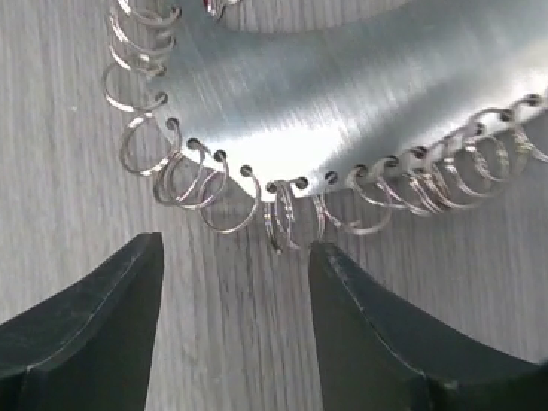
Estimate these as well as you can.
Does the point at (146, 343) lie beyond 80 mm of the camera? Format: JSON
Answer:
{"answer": true}
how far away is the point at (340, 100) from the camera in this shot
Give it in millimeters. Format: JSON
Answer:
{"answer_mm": 189}
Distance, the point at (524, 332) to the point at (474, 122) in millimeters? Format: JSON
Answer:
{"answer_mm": 68}
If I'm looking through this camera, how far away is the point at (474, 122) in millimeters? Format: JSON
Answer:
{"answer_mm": 186}
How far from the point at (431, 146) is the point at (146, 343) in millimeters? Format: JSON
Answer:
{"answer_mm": 109}
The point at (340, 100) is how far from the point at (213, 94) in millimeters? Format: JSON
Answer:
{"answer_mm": 41}
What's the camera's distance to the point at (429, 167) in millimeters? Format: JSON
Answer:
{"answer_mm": 188}
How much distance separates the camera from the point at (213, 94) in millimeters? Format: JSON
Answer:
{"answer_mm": 191}
